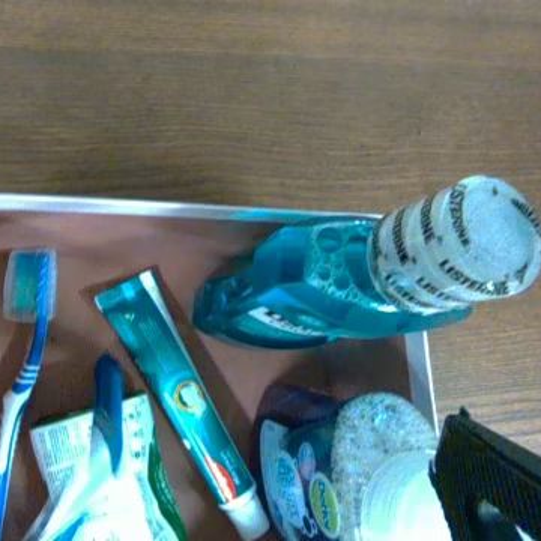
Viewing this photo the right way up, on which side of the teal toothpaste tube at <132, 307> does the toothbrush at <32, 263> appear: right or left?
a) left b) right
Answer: a)
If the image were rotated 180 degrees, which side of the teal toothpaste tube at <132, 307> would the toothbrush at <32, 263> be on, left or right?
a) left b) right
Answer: b)
